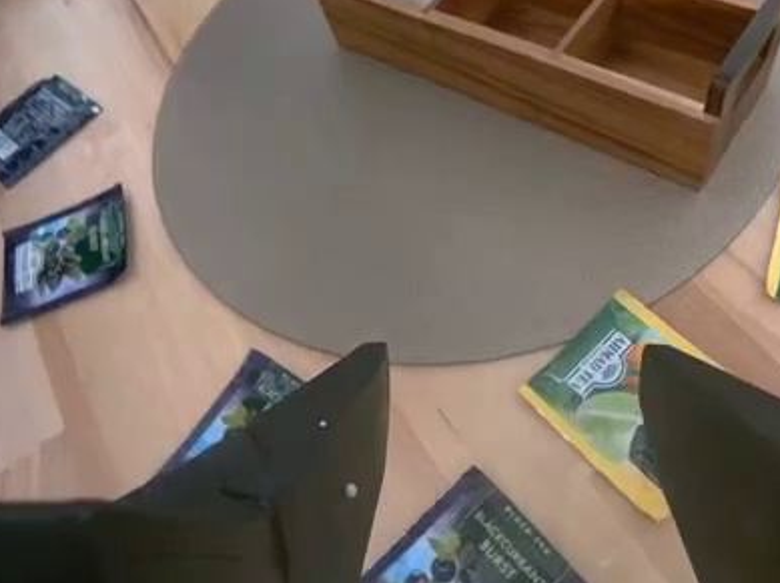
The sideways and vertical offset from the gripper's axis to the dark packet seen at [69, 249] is 9.2 in to the left and 2.6 in down.
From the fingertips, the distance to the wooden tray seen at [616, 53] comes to 11.3 in.
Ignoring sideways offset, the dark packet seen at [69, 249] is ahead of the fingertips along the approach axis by 9.7 in.
